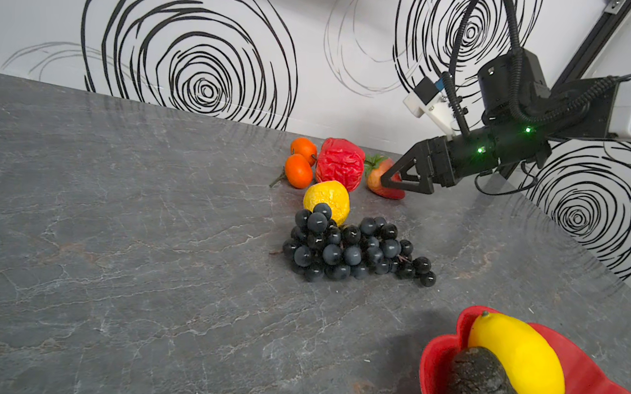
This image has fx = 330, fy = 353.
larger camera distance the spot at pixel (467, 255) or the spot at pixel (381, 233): the spot at pixel (467, 255)
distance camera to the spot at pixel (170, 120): 48.8 cm
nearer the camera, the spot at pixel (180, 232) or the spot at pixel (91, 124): the spot at pixel (180, 232)
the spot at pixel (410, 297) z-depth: 35.4 cm
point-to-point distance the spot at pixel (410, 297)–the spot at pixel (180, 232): 25.1 cm
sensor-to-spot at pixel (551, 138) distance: 36.4 cm
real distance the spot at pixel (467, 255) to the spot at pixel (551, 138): 18.2 cm
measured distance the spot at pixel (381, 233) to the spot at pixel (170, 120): 34.1 cm
